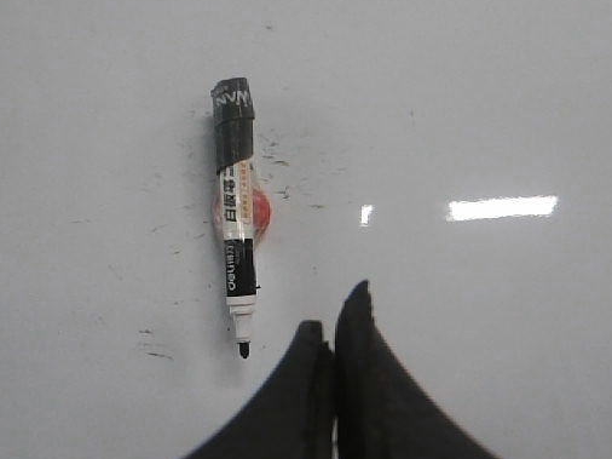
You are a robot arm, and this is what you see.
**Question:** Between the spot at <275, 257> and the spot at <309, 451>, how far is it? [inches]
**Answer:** 9.6 inches

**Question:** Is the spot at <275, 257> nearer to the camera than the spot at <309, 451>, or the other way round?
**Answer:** The spot at <309, 451>

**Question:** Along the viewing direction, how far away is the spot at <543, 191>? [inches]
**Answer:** 12.6 inches

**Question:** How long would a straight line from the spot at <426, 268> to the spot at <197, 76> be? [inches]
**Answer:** 6.4 inches

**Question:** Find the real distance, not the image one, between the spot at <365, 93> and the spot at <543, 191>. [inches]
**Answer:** 4.4 inches

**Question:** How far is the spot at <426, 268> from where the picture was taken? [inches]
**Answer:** 12.5 inches

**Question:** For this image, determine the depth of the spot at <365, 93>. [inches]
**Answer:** 12.8 inches

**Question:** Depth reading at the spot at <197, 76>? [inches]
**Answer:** 12.9 inches

